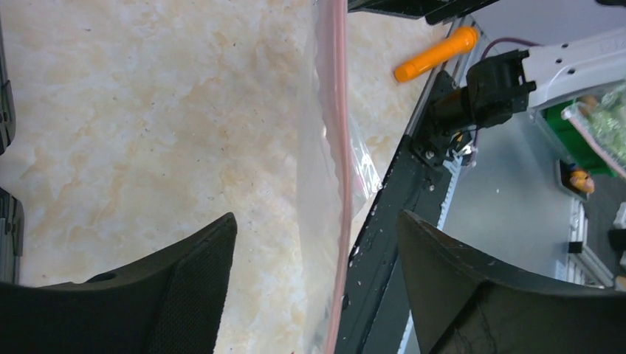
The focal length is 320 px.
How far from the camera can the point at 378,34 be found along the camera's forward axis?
0.52 metres

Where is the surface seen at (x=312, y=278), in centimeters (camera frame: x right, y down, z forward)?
(-0.6, 11.6, 36.6)

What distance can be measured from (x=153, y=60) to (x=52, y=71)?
84 millimetres

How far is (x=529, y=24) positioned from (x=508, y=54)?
33.1cm

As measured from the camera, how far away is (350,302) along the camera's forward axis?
0.39m

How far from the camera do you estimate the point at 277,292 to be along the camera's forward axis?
1.120 ft

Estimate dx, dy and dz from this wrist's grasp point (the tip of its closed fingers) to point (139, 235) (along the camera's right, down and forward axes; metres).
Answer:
(-0.160, 0.033, 0.133)

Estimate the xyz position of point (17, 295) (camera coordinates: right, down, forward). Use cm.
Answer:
(-4.0, 1.6, 4.2)

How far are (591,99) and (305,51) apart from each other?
0.71 m

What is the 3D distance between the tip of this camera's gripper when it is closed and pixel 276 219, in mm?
215

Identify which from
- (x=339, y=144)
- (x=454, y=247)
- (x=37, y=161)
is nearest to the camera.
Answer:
(x=454, y=247)

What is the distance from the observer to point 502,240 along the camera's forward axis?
582mm

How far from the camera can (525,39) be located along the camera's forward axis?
0.68 meters

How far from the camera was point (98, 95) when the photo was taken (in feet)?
0.94

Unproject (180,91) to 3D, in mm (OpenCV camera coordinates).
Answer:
(-142, -88, 328)

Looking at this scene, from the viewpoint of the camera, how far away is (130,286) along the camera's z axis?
0.06 metres

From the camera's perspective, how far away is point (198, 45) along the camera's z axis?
0.35 meters

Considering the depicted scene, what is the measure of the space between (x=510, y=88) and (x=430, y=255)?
407mm

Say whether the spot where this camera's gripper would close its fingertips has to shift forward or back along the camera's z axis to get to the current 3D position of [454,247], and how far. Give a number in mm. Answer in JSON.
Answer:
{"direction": "back", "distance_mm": 48}

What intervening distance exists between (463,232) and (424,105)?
0.22m

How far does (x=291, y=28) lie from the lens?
42.4 centimetres

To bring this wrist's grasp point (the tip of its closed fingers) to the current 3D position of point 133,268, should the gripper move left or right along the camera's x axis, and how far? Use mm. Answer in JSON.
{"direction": "left", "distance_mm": 47}

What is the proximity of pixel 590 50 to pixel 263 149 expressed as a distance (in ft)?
1.33

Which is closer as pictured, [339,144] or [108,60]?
[339,144]

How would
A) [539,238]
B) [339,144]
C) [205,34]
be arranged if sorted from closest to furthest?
[339,144], [205,34], [539,238]

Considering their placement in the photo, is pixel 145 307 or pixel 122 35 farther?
pixel 122 35

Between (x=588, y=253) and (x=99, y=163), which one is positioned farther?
(x=588, y=253)
